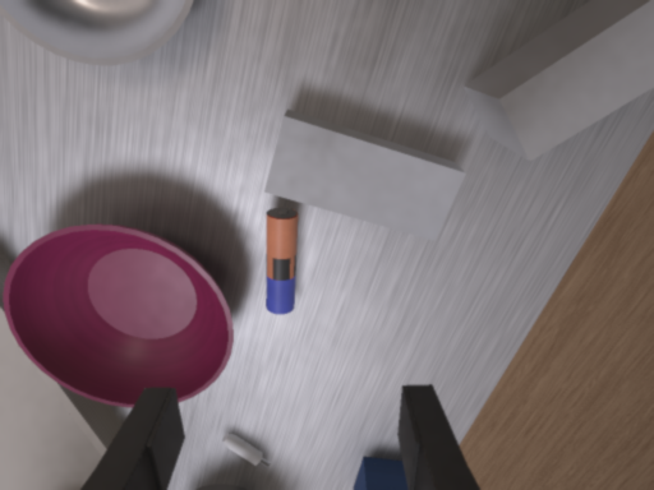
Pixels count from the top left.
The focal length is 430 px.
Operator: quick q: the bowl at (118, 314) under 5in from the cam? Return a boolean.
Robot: False
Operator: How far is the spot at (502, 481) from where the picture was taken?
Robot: About 53.3in.
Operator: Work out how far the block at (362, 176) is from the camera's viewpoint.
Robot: About 8.7in.
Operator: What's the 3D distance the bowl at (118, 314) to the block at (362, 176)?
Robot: About 7.3in.
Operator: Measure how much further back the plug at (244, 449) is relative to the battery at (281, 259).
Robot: About 3.3in.
